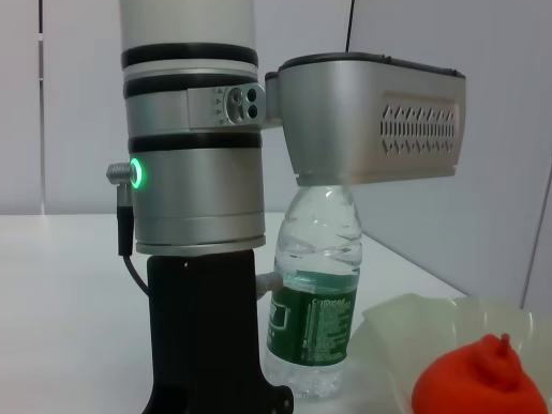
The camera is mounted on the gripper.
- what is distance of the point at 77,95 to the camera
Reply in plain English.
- Around 0.816 m.
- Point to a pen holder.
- I don't see any pen holder in this image.
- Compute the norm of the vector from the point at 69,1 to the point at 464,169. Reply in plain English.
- 0.498 m
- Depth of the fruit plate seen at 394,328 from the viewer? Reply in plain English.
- 0.483 m.
